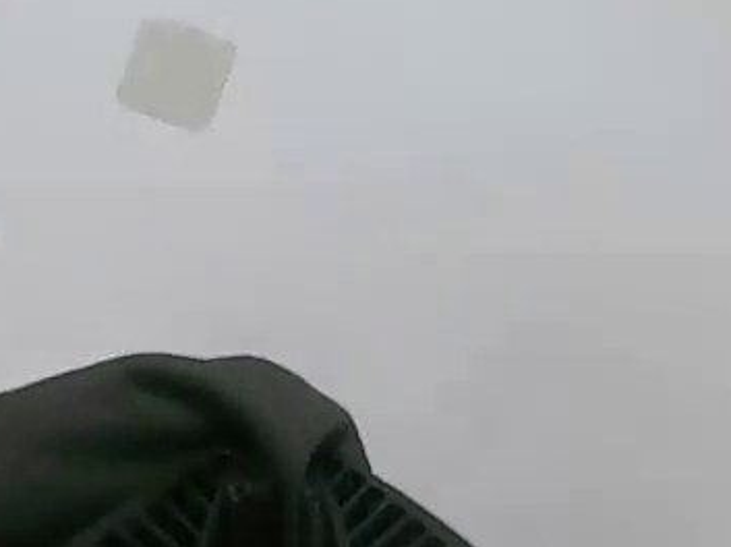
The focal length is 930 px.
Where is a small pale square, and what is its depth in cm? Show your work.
Location: (177, 73)
Edge pixels: (129, 57), (225, 90)
Apparent size = sqrt((225 - 129)^2 + (90 - 57)^2) = 102 px
Real size ≈ 5.7 cm
Distance from the camera = focal length * real size / apparent size = 930 * 5.7 / 102 = 52.0 cm
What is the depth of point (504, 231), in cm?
61.1
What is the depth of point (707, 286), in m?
0.65
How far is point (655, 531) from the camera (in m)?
0.72
